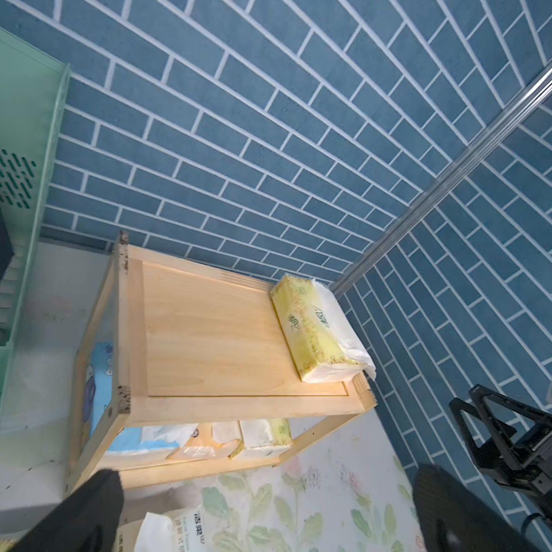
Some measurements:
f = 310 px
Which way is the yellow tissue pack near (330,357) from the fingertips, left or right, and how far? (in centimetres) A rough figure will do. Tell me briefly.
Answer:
7 centimetres to the right.
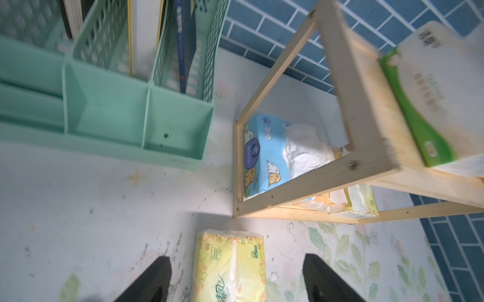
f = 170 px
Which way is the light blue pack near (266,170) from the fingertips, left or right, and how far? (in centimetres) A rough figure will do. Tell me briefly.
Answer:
4 centimetres to the right.
